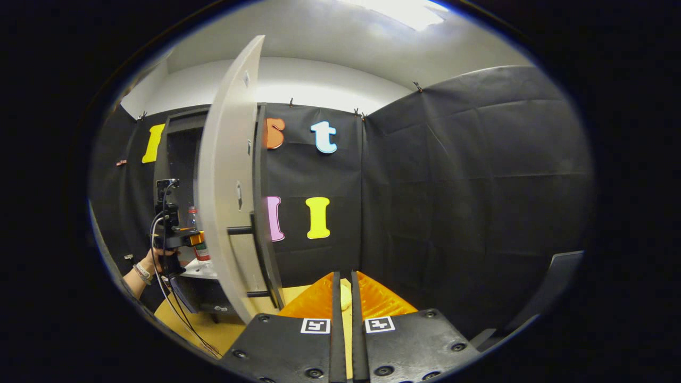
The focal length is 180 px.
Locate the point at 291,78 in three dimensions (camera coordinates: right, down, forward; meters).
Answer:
(-0.398, -1.054, 1.013)

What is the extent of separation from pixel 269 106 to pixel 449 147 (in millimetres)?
1088

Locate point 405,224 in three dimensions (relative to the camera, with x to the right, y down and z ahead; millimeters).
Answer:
(341, 176, 853)

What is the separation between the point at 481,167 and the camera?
49.9 cm

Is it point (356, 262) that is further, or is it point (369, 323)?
point (356, 262)

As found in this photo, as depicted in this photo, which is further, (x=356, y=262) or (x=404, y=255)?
(x=356, y=262)

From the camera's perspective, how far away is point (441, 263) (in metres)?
0.629

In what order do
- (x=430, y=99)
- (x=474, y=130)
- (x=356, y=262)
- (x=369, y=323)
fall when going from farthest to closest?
(x=356, y=262) → (x=430, y=99) → (x=474, y=130) → (x=369, y=323)

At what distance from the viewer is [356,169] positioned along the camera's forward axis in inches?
45.83

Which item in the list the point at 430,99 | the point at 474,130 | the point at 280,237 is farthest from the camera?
the point at 280,237

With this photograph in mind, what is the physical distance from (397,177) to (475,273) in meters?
0.700

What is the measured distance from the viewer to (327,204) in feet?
3.498

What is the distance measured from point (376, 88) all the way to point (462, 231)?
168.6cm

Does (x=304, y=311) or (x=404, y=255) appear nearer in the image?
(x=304, y=311)

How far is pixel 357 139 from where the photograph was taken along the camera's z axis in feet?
3.899

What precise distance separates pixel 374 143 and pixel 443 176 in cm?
58.1

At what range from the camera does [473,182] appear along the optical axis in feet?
1.746

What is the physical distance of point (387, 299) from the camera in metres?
0.090

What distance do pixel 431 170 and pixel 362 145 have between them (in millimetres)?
624

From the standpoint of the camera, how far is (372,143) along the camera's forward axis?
1.112 metres

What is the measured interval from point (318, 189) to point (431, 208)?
0.662m

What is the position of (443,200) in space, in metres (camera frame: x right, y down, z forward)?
(0.449, 0.025, 0.654)

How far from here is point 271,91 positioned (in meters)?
0.944
